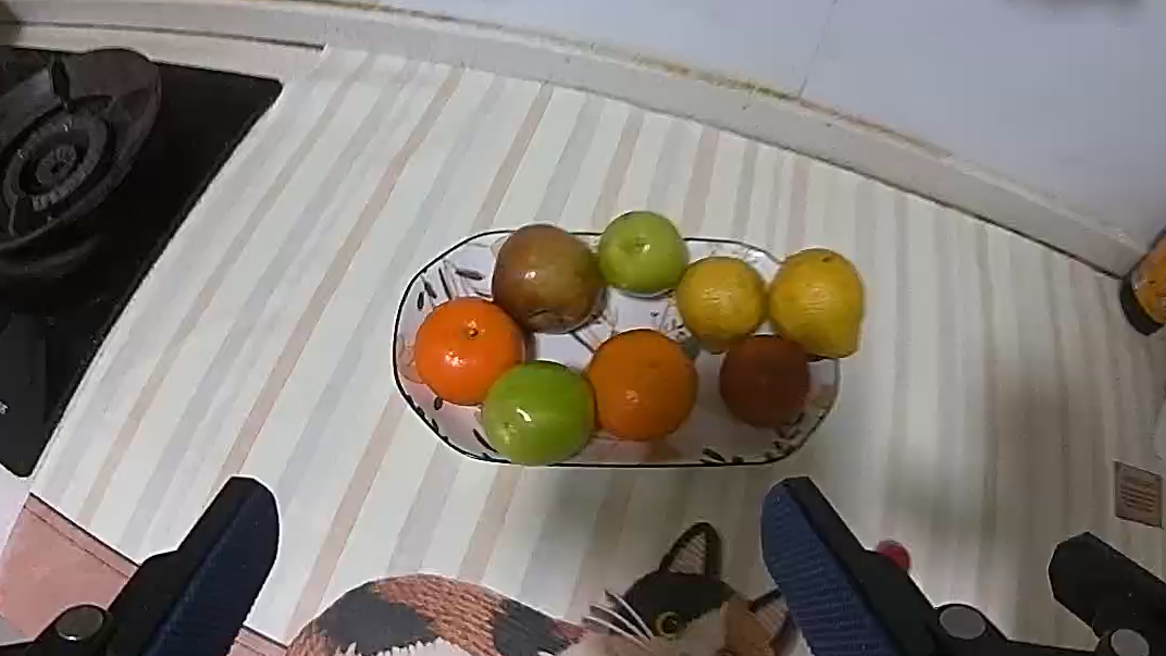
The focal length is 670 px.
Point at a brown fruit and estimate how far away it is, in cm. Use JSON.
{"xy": [544, 271], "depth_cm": 37.5}
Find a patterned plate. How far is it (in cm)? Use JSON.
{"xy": [714, 438], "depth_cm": 37.6}
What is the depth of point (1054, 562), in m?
0.114
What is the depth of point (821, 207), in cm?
49.1
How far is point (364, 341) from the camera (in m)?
0.426
